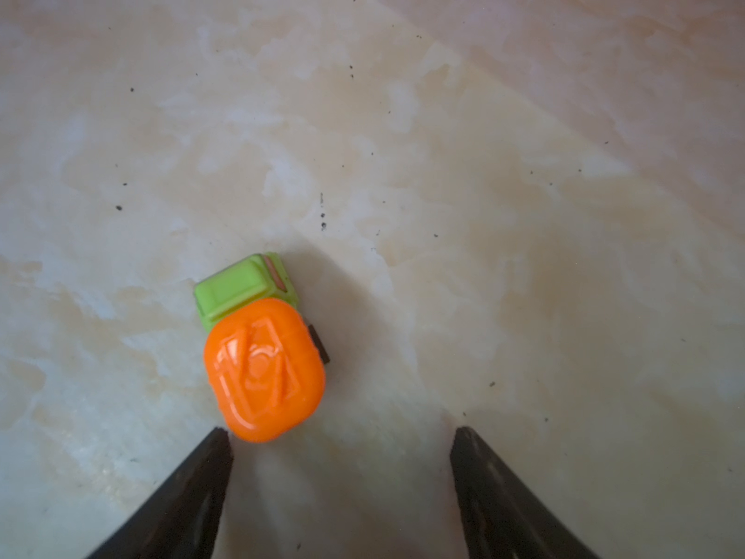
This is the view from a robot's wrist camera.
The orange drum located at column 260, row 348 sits 4.3 cm from the gripper's fingertips.
